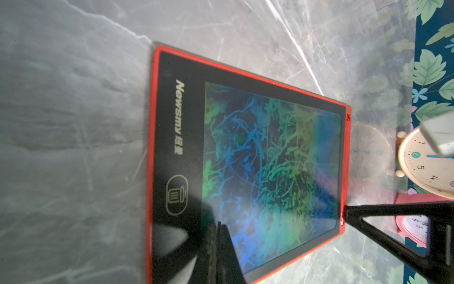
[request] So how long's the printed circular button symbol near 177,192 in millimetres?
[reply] Approximately 21mm
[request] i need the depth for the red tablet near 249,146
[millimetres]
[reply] Approximately 109mm
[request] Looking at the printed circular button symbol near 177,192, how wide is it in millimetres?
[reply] Approximately 12mm
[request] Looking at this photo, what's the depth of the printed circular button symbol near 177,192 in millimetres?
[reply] Approximately 85mm
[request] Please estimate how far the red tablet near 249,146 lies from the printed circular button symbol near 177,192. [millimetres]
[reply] Approximately 54mm
